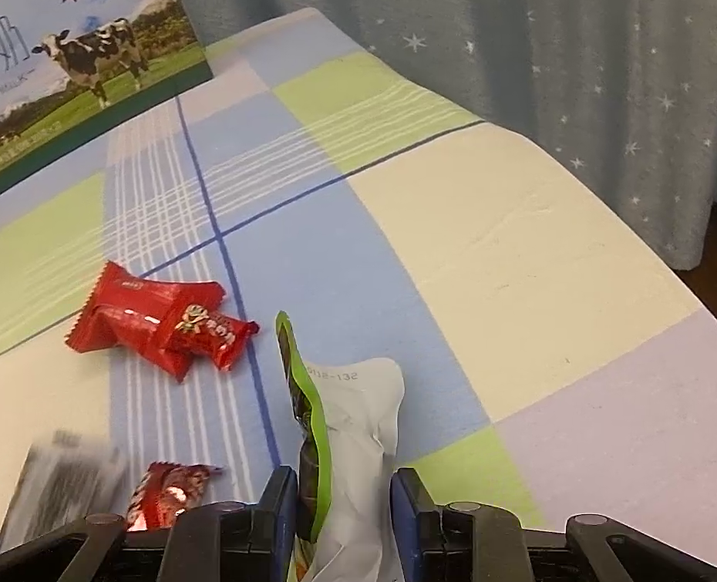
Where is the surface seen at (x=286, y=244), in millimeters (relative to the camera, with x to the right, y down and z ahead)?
(-36, -24, 292)

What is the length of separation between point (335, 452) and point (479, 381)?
8.5 centimetres

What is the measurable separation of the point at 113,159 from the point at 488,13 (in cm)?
60.9

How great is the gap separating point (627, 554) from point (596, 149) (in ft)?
3.611

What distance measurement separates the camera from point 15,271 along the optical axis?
1.186 ft

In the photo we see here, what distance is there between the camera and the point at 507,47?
860 millimetres

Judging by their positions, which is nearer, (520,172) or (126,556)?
(126,556)

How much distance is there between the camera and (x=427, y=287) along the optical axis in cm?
24.5

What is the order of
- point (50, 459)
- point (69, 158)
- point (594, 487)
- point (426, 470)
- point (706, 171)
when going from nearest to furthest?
point (594, 487) → point (426, 470) → point (50, 459) → point (69, 158) → point (706, 171)

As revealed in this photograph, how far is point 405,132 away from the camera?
0.337 meters

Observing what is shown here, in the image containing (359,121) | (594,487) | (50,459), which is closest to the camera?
(594,487)

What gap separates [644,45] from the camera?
0.849m

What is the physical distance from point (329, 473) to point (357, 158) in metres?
0.233

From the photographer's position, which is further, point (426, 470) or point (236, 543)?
point (426, 470)

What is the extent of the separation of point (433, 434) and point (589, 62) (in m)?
0.944

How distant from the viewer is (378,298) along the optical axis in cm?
24.8

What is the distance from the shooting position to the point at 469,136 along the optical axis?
1.044 ft

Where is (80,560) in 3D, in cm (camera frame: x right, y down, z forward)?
(-4.1, 3.9, 7.1)

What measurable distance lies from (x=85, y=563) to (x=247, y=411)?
0.153 metres

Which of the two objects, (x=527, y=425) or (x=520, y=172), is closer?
(x=527, y=425)

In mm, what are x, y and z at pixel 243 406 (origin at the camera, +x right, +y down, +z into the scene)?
(-46, 46, 226)

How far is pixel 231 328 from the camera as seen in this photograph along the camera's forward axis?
0.792 feet

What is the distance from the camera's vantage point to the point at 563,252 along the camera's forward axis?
0.783 feet
